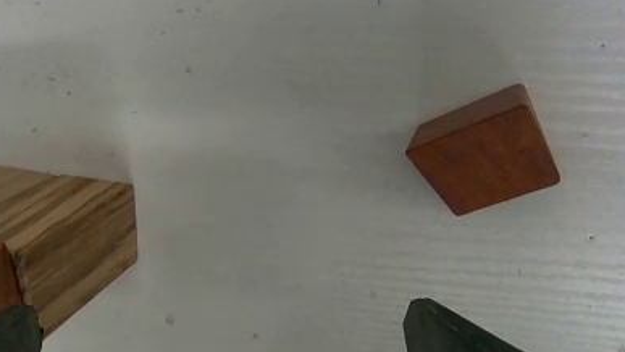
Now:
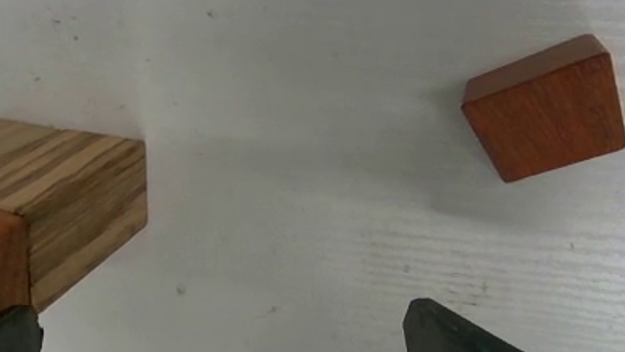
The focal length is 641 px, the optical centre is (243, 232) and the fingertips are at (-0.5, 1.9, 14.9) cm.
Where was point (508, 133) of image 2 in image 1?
[451, 173]
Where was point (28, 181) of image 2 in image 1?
[27, 225]
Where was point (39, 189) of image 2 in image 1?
[37, 232]
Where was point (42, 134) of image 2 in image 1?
[40, 180]
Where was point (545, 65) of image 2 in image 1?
[475, 115]
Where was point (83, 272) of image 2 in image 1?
[78, 305]
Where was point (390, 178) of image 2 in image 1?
[353, 214]
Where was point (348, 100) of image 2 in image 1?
[313, 145]
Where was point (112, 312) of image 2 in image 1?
[107, 341]
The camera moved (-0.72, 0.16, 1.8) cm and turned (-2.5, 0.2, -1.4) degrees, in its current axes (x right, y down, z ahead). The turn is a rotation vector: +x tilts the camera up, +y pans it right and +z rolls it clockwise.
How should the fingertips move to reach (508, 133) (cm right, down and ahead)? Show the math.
Match in image 1: (451, 173)
Lens distortion: small
Corrected for the turn = (451, 173) rotated by (2.5, -0.2, 1.4) degrees = (451, 150)
Shift in x = 451 - 508 = -57 px
Pixels from centre = 451 - 243 = 208 px
Depth = (focal length · move right - pixels from centre · move ahead) / shift = (641 · (-0.72) - 208 · 1.8) / (-57) = (-461.52 - 374.4) / (-57) = -835.92 / (-57) = 14.7 cm
Right of the camera = (x - centre x) · depth / focal length = (508 - 243) · 14.7 / 641 = 6.1 cm
Down from the camera = (y - centre y) · depth / focal length = (133 - 232) · 14.7 / 641 = -2.3 cm
Offset = (right, down, depth) - fingertips = (6.1, -2.3, 14.7) - (-0.5, 1.9, 14.9) = (6.6, -4.2, -0.2) cm
Between the fingers? no
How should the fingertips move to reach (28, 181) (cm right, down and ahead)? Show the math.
Match in image 1: (27, 225)
Lens distortion: small
Corrected for the turn = (27, 225) rotated by (2.5, -0.2, 1.4) degrees = (25, 192)
Shift in y = 192 - 181 = 11 px
Pixels from centre = 192 - 232 = -40 px
Depth = (focal length · move down - pixels from centre · move ahead) / shift = (641 · 0.16 - (-40) · 1.8) / 11 = (102.56 - (-72)) / 11 = 174.56 / 11 = 15.9 cm
Right of the camera = (x - centre x) · depth / focal length = (28 - 243) · 15.9 / 641 = -5.3 cm
Down from the camera = (y - centre y) · depth / focal length = (181 - 232) · 15.9 / 641 = -1.3 cm
Offset = (right, down, depth) - fingertips = (-5.3, -1.3, 15.9) - (-0.5, 1.9, 14.9) = (-4.8, -3.2, 1.0) cm
Between the fingers? no
